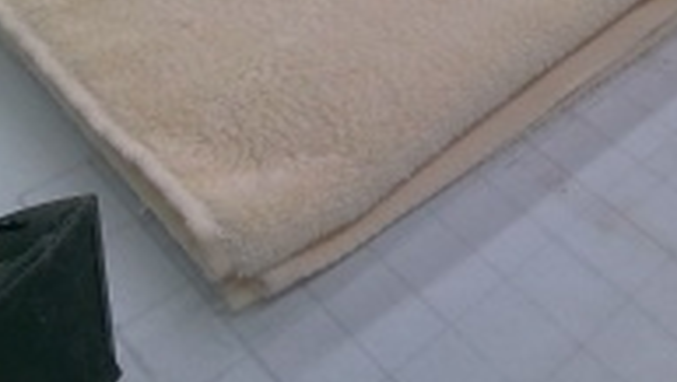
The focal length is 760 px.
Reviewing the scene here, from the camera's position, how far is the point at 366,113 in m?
0.183

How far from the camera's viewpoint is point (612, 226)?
197mm

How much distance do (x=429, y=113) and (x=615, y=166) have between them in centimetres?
6.2

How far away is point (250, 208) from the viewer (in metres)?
0.164

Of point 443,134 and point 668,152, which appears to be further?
point 668,152

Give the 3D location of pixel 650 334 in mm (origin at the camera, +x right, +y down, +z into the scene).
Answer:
(74, 34, 177)

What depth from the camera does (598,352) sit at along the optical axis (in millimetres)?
174

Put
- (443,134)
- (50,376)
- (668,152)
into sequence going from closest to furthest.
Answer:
(50,376) < (443,134) < (668,152)

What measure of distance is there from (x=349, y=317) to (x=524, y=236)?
0.051 m

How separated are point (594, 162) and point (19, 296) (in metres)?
0.172

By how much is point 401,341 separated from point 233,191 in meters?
0.051

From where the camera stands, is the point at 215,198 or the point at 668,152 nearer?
the point at 215,198

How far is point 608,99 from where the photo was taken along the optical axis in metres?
0.228

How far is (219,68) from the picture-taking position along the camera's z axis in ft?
0.630

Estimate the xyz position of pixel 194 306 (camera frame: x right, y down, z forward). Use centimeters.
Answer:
(-3.3, 2.7, 17.6)

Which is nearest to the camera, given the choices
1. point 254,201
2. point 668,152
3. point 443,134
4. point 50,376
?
point 50,376

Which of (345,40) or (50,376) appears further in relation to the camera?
(345,40)

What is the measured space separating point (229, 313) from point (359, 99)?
5.9 centimetres

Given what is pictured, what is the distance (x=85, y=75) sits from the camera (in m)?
0.190

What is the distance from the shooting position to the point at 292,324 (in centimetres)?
17.4

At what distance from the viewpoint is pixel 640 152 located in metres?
0.215

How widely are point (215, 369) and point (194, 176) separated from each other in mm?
43

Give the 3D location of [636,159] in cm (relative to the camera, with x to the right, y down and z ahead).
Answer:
(8.5, -0.9, 21.3)
